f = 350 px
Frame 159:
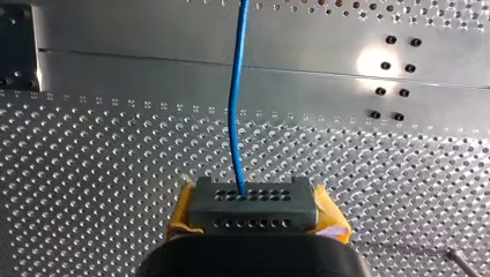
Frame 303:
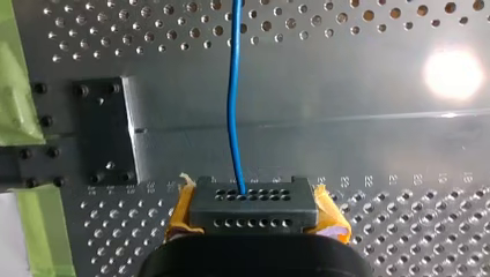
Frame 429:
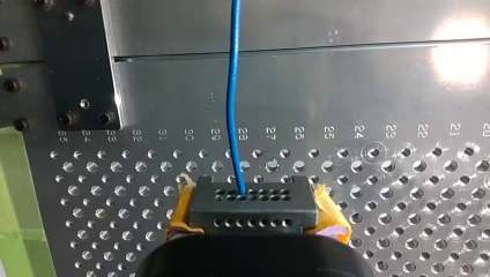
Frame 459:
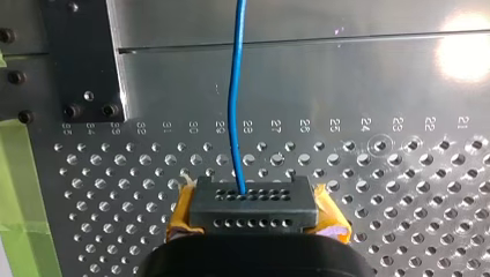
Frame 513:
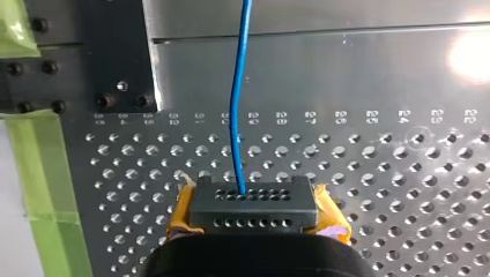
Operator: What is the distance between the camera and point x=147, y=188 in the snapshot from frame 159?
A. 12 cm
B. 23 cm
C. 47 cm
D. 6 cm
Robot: C
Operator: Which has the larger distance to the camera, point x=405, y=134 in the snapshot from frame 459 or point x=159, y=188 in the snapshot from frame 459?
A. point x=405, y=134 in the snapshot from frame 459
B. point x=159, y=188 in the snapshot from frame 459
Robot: B
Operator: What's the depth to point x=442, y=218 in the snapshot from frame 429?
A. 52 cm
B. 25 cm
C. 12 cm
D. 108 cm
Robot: B
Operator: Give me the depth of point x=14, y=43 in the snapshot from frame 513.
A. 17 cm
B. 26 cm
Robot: B
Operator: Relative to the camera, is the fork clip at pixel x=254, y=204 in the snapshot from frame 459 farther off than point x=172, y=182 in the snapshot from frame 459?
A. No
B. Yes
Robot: A
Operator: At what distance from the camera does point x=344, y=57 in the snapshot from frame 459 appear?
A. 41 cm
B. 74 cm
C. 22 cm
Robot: C
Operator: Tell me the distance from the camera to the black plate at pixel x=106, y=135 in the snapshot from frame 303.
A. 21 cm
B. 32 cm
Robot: B
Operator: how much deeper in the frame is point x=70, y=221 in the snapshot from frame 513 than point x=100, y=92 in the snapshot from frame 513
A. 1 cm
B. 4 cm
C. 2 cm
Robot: B
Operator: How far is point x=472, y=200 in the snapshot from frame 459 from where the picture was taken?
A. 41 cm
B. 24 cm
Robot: B
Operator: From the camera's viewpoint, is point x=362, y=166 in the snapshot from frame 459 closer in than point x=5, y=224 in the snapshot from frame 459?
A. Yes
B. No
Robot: A
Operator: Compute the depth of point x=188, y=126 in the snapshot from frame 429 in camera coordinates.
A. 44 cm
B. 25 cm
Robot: B
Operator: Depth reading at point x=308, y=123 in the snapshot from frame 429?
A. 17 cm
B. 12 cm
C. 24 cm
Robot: C
